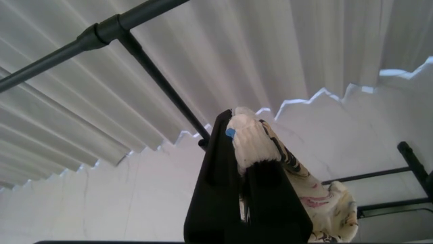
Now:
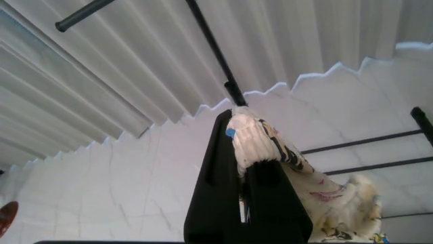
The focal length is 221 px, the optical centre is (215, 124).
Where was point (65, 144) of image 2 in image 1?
[35, 173]
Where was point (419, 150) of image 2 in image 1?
[408, 189]
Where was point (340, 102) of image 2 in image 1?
[326, 132]
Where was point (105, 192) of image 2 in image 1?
[78, 228]
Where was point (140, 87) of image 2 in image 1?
[114, 116]
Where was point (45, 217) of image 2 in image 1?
out of view
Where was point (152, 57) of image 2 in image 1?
[125, 86]
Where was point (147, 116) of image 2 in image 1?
[124, 144]
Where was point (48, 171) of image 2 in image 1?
[15, 202]
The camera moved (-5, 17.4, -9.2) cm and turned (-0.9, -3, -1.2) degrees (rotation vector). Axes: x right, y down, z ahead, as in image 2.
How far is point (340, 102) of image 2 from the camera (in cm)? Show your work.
Match in image 1: (326, 132)
Lens distortion: small
Corrected for the turn = (326, 132) rotated by (0.9, 3, 1.2) degrees = (341, 131)
Parallax in y = 131 - 102 = 29 px
Pixels from centre = 131 - 124 = 7 px
Depth = (focal length * move down - pixels from centre * move ahead) / parallax = (221 * 17.4 - 7 * (-9.2)) / 29 = (3845.4 - (-64.4)) / 29 = 3909.8 / 29 = 134.8 cm
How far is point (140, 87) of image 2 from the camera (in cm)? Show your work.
Match in image 1: (114, 116)
Lens distortion: small
Corrected for the turn = (114, 116) rotated by (0.9, 3, 1.2) degrees = (128, 111)
Parallax in y = 111 - 87 = 24 px
Pixels from centre = 111 - 124 = -13 px
Depth = (focal length * move down - pixels from centre * move ahead) / parallax = (221 * 17.4 - (-13) * (-9.2)) / 24 = (3845.4 - 119.6) / 24 = 3725.8 / 24 = 155.2 cm
